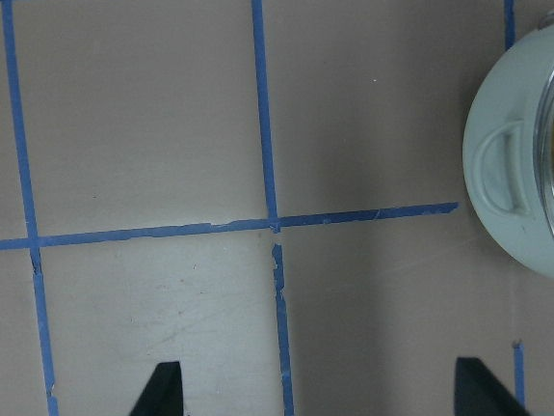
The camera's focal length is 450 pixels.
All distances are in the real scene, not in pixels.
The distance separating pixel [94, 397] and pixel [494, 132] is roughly 44.7 centimeters.
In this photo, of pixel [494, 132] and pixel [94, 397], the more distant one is pixel [94, 397].
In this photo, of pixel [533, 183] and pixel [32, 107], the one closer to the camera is pixel [533, 183].
